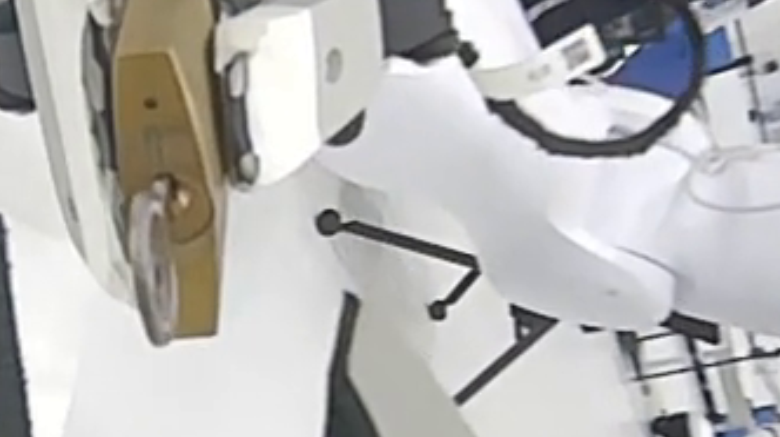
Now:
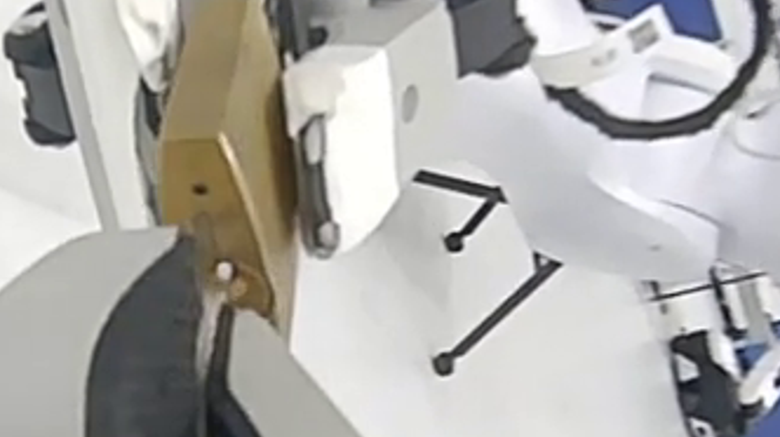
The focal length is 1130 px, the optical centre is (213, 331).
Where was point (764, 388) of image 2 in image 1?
out of view
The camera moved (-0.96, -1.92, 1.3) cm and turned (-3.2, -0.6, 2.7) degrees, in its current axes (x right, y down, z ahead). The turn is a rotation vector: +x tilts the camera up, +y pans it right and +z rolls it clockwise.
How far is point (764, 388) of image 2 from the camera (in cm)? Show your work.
In image 1: out of view, so can't triangulate
Estimated depth: about 532.1 cm
